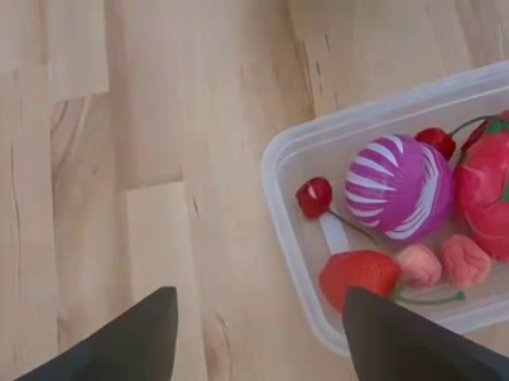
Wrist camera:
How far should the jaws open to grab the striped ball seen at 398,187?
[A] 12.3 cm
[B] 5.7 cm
B
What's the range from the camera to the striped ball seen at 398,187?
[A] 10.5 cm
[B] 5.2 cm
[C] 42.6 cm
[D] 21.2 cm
D
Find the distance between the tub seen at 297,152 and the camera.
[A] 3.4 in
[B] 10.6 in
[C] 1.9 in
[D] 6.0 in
B
